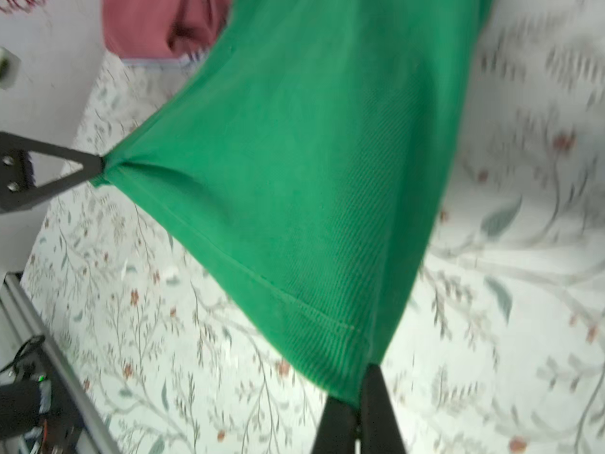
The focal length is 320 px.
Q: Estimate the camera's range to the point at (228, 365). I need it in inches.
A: Around 13.1 inches
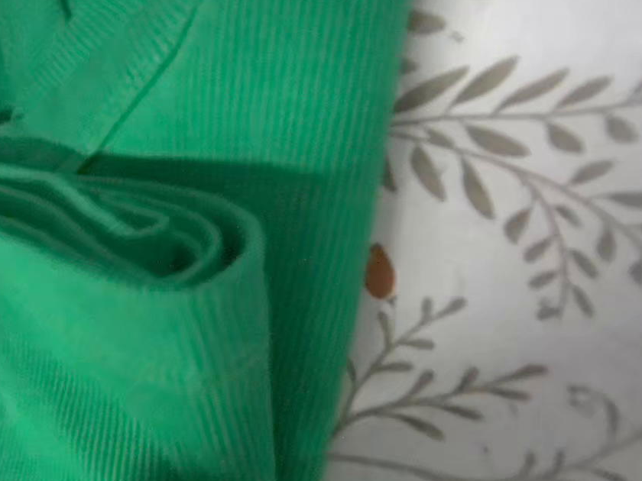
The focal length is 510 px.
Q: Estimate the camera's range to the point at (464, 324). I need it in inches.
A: Around 3.8 inches
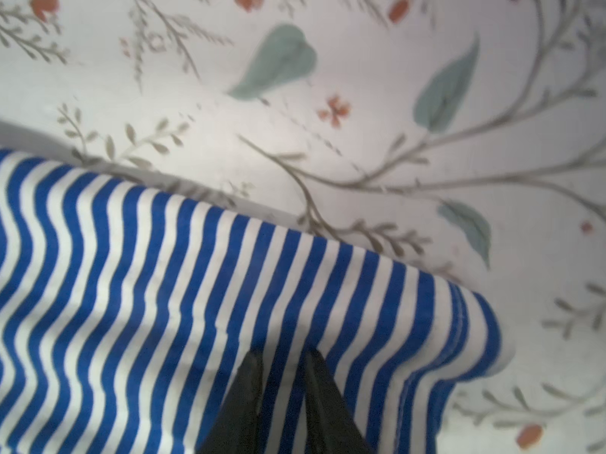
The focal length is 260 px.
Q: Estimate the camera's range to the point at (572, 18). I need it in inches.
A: Around 3.5 inches
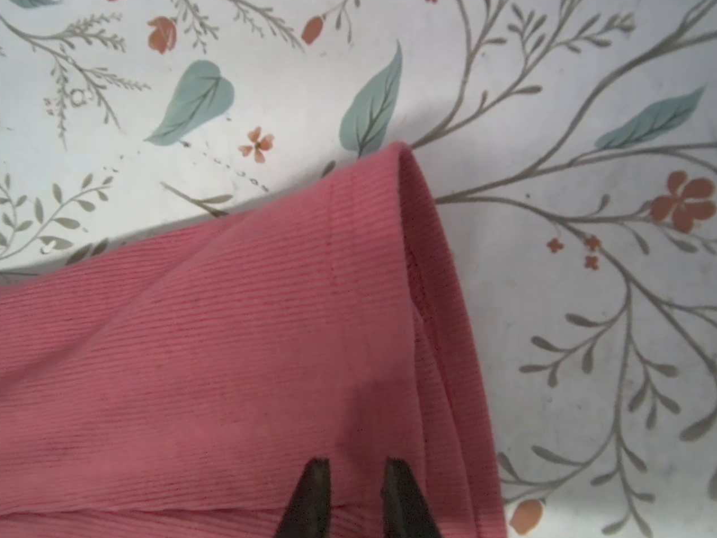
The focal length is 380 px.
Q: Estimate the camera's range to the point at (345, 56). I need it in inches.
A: Around 4.6 inches
